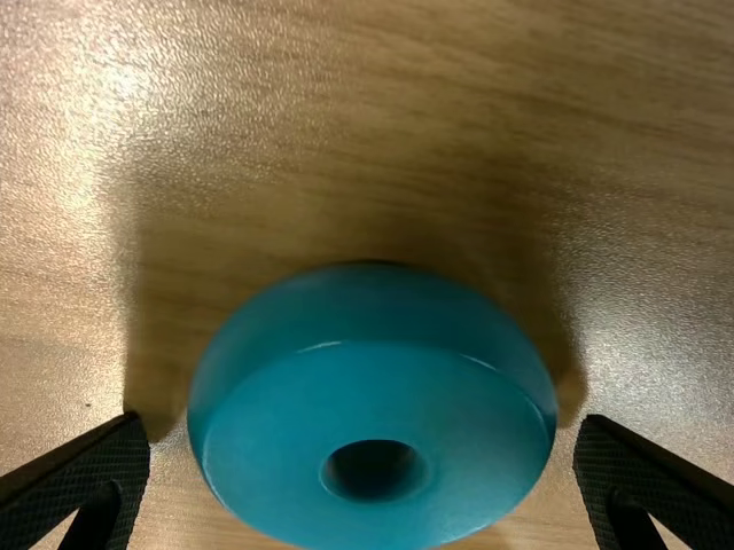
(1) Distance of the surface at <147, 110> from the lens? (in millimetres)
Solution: 60 mm
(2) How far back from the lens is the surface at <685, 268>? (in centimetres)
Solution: 7.6 cm
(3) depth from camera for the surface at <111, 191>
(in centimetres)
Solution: 6.7 cm
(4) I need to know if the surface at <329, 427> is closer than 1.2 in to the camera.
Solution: No
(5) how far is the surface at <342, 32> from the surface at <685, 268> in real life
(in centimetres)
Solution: 6.9 cm
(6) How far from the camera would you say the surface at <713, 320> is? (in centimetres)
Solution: 8.3 cm
